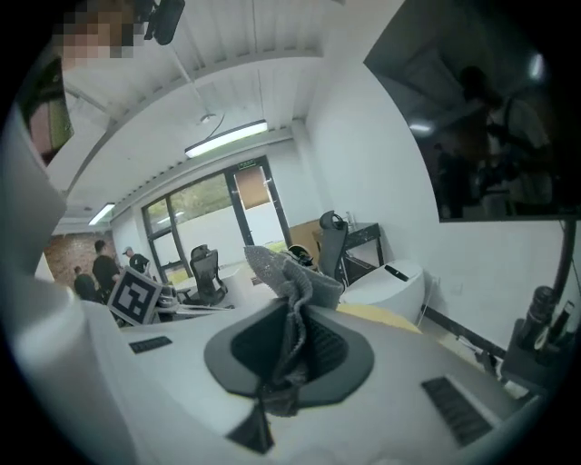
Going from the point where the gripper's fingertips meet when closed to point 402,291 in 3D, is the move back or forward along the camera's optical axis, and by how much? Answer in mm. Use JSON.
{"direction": "forward", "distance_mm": 598}

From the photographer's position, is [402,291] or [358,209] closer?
[402,291]

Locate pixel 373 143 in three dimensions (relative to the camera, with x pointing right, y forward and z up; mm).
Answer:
(685, 937, 730)

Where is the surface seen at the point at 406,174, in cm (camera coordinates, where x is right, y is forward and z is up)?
(81.0, 76.4, 38.9)

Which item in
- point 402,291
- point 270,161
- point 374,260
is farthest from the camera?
point 270,161

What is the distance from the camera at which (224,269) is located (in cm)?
256.0

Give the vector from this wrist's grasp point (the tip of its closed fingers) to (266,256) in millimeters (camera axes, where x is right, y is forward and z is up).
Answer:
(-15, 6, 30)

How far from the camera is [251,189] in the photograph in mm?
2676

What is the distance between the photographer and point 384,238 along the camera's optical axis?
3.978ft

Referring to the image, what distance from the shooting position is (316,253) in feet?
7.911

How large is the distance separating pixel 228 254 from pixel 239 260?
10.34 inches

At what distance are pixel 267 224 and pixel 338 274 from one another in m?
1.987

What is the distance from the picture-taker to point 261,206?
2.729m

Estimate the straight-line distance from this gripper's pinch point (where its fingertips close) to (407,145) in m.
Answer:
1.131

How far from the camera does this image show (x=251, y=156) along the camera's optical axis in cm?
250.1

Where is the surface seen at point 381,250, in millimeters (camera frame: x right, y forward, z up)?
(947, 1285, -221)

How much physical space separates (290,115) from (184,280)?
4114mm

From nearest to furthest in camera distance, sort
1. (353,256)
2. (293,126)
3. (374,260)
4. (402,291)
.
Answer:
(402,291) → (374,260) → (353,256) → (293,126)

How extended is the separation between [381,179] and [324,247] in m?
0.831

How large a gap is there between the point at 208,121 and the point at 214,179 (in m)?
1.586

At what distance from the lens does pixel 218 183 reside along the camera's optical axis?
8.526 feet

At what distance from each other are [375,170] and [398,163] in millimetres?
259

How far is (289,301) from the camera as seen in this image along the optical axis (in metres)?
0.094

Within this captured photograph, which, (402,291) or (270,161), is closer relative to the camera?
(402,291)

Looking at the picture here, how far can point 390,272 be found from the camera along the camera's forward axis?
937mm

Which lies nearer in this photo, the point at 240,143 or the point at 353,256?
the point at 353,256

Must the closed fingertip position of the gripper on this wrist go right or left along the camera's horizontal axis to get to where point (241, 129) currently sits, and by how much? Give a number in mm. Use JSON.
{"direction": "left", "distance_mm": 638}
